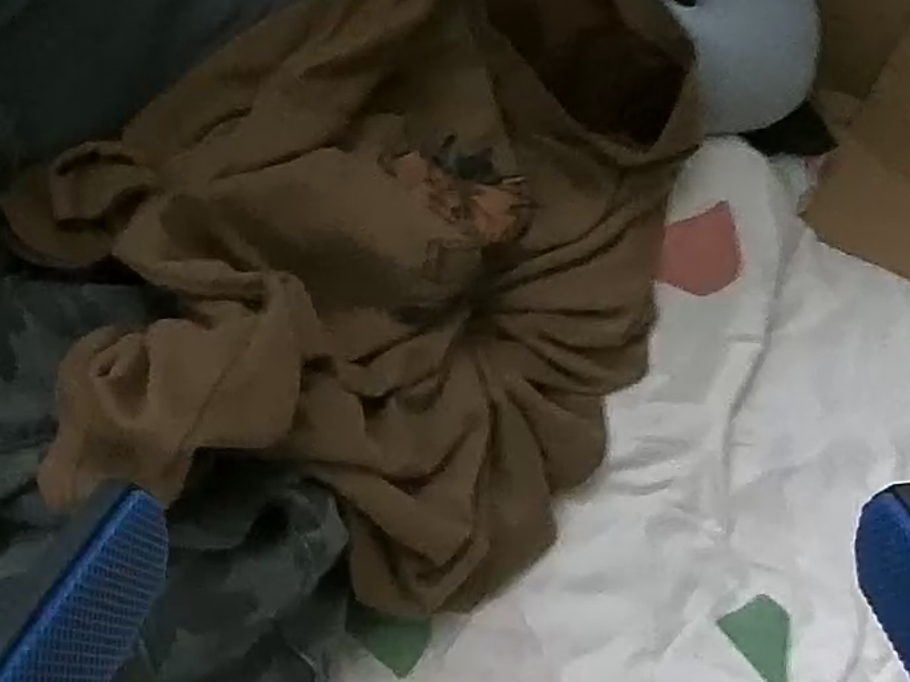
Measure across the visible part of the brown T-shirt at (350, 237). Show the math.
Real span ≈ 30.7 cm
Endpoints: (209, 58), (554, 495)
Span in pixels = √((554 - 209)² + (495 - 58)²) = 557 px
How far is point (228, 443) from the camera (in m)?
0.283
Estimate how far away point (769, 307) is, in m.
0.524
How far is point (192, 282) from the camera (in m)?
0.313
